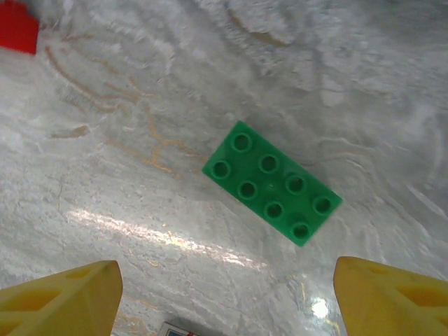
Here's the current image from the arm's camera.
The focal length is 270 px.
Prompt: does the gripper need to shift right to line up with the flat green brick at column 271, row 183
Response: Yep

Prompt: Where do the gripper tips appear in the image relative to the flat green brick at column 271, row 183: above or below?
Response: Below

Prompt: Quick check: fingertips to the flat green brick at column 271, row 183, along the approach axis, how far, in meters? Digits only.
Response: 0.047

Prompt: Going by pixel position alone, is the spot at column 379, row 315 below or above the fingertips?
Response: Below

